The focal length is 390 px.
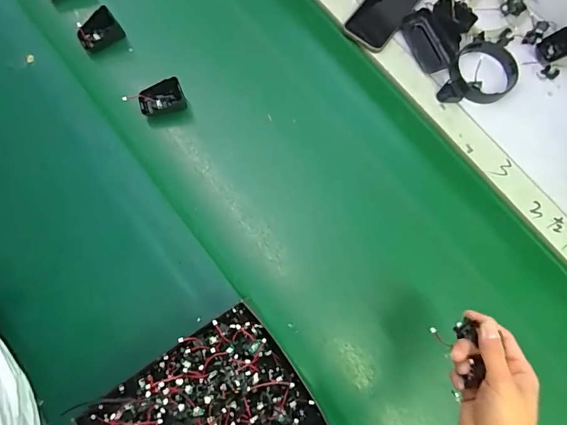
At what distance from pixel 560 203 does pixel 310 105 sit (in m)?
0.413

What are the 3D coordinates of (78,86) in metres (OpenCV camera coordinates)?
(-0.334, -0.204, 0.629)

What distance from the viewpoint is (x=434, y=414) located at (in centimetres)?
51.9

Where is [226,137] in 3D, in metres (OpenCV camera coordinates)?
(-0.090, -0.118, 0.611)

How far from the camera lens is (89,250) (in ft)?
1.836

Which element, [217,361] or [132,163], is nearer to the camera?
[217,361]

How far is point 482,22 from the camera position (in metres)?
0.655

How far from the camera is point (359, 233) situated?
0.626 m

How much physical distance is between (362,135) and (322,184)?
0.097 metres

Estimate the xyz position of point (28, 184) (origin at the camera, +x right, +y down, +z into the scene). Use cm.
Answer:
(-39.4, -4.3, 60.0)

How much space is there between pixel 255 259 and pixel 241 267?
23mm

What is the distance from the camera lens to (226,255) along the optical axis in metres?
0.566

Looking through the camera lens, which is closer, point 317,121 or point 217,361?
point 217,361

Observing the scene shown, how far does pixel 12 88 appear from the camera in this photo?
625 millimetres

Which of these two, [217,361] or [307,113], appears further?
[307,113]

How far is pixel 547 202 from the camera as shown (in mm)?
603

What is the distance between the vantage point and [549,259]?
1.884ft

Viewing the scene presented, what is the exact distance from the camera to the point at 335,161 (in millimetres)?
608

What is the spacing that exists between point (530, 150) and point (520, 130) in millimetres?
34

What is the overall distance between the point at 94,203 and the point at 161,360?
0.821 ft

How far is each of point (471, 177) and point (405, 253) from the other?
6.05 inches
